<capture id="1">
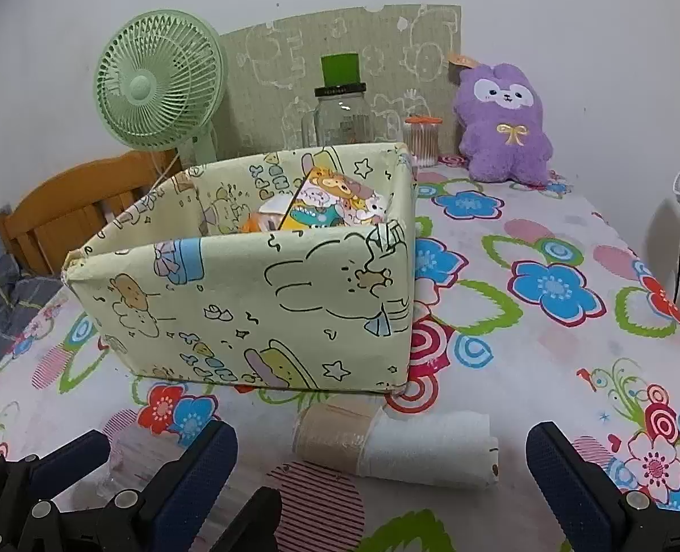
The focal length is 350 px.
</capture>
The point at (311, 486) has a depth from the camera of 0.139 m.
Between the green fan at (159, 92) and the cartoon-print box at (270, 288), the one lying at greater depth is the green fan.
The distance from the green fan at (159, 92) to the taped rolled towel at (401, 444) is 0.480 m.
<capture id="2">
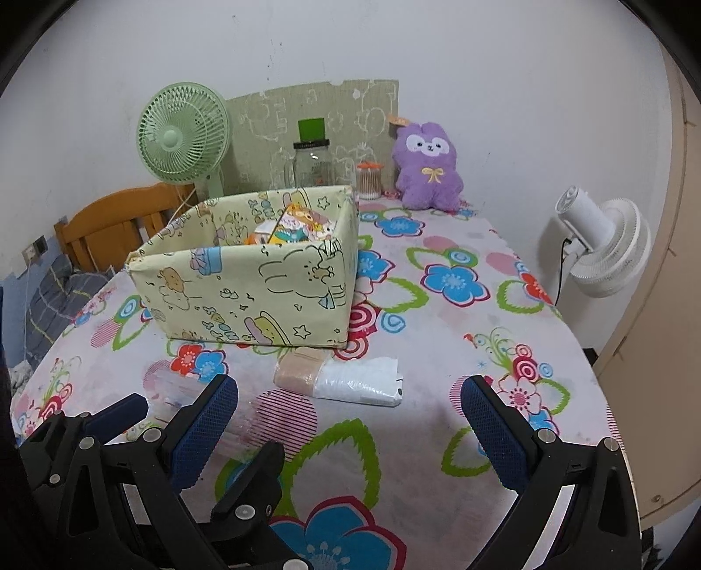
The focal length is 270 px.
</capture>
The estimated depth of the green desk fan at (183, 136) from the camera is 0.351 m.
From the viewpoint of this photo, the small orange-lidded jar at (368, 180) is 0.533 m away.
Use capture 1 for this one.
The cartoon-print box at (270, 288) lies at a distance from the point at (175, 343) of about 0.076 m.
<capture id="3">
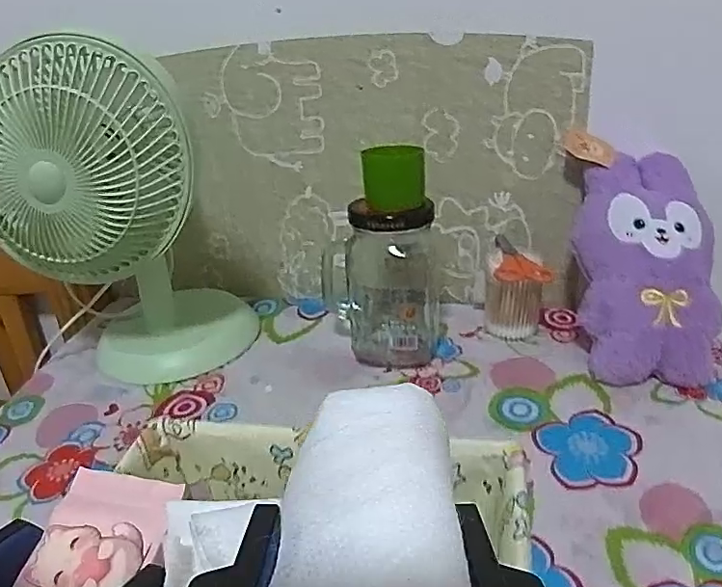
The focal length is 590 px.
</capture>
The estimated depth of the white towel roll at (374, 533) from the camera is 0.089 m.
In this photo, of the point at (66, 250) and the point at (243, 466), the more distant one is the point at (66, 250).
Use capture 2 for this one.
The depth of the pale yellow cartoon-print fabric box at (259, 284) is 0.184 m.
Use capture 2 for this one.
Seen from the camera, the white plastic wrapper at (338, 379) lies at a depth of 0.181 m.
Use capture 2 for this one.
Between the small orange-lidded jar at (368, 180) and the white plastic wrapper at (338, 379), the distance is 0.471 m.
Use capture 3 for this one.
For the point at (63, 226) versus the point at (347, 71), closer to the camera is the point at (63, 226).
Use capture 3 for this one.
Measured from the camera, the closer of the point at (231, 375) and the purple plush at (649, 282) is the purple plush at (649, 282).
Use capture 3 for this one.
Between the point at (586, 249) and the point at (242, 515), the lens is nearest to the point at (242, 515).
